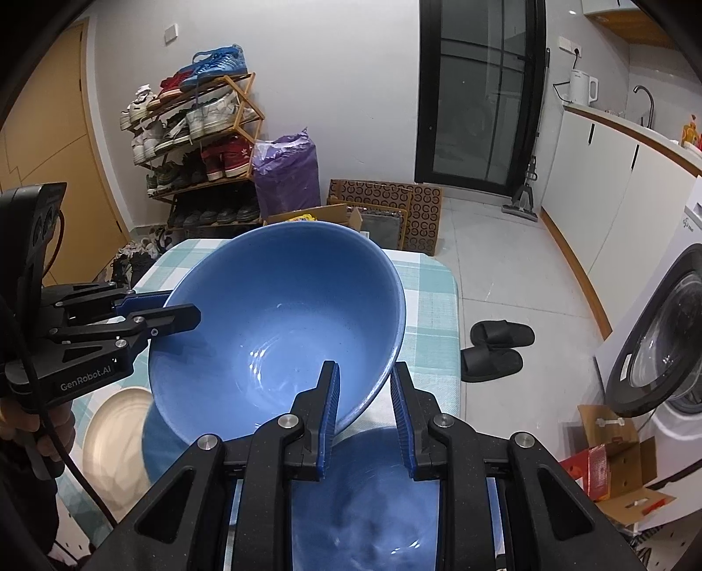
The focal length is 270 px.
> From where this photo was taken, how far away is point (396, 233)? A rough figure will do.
The camera is 43 in from point (396, 233).
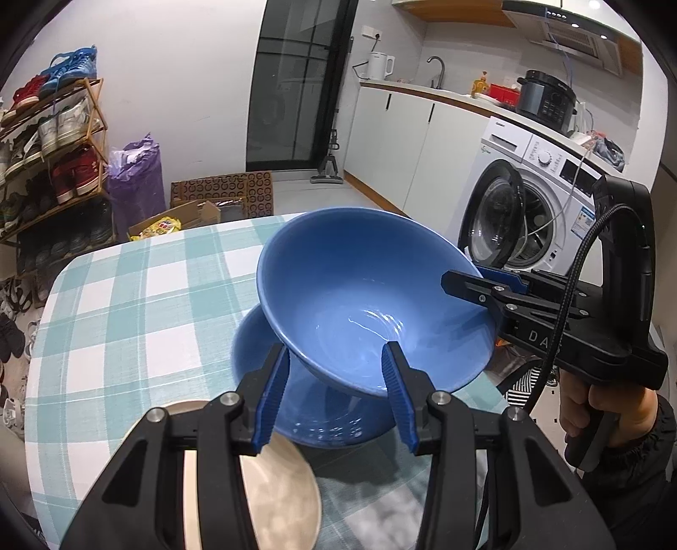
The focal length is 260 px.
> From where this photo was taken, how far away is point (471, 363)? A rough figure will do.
The camera is 6 in from point (471, 363).
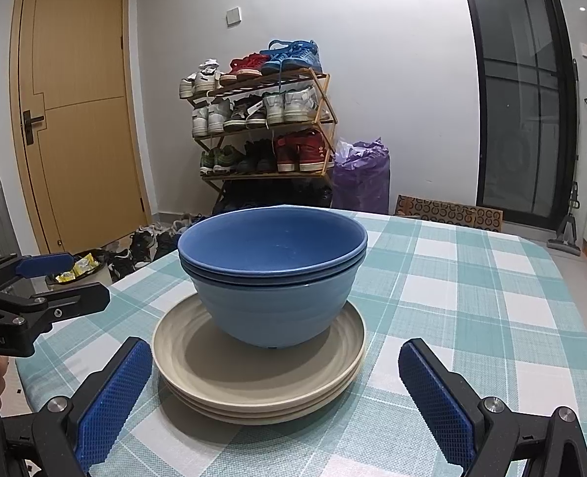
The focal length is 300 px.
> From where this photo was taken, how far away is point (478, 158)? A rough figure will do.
The camera is 43 in from point (478, 158).
